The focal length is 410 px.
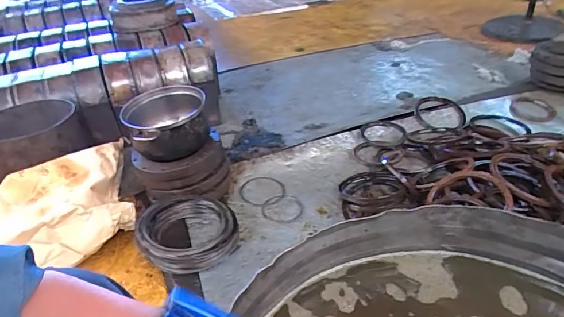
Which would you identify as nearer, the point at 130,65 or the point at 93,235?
the point at 93,235

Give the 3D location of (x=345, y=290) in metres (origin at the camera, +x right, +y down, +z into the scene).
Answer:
(0.085, 0.178, 0.545)

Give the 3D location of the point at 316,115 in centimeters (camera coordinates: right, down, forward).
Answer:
(13.1, -16.6, 155.0)

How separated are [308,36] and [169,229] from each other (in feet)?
6.160

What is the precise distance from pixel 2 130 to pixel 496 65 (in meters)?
2.255

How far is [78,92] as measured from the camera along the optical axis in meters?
1.285

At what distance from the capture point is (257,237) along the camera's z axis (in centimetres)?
100.7

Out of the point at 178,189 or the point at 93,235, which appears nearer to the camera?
the point at 93,235

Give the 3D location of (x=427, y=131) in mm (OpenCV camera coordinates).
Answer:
(512, -94, 1430)

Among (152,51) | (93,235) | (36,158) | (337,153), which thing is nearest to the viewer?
(93,235)

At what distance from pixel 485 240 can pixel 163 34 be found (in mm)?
1487

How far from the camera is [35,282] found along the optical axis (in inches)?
12.58

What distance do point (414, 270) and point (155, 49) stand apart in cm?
120.5

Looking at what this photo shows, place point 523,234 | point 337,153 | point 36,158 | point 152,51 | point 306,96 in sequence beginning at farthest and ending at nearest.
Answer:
point 306,96 → point 152,51 → point 337,153 → point 36,158 → point 523,234

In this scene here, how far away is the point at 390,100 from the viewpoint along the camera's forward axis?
1.703 m

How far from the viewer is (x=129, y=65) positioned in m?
1.384

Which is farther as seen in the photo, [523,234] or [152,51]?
[152,51]

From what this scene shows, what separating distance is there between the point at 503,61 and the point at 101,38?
79.72 inches

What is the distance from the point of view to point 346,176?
48.26 inches

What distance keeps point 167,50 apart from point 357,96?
0.815m

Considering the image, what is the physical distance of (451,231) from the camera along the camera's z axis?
572mm

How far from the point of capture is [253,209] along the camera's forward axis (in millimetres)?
1095

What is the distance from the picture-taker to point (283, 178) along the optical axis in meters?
1.192
